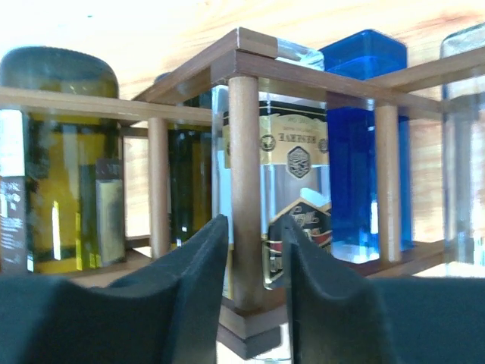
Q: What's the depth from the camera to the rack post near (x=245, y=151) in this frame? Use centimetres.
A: 13.8 centimetres or so.
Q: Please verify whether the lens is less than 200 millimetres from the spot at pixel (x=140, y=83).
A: nope
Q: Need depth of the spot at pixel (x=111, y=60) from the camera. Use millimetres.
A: 410 millimetres, roughly.
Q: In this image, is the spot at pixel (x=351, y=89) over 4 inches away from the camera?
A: yep
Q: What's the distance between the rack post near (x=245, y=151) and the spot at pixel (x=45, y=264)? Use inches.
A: Just about 5.9 inches.
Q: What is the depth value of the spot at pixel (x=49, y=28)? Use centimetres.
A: Roughly 43.1 centimetres.
